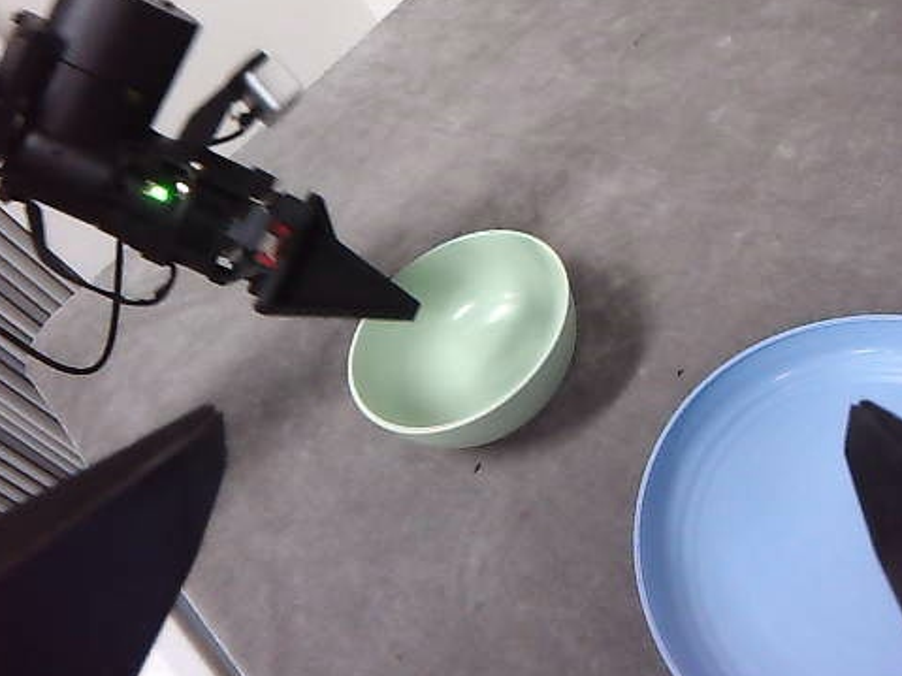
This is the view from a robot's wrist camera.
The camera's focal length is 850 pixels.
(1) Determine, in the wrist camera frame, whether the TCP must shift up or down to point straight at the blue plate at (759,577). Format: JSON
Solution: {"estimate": "down"}
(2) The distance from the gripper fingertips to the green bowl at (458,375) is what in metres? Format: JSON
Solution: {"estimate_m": 0.399}
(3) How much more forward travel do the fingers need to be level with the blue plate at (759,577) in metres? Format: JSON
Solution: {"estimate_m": 0.182}
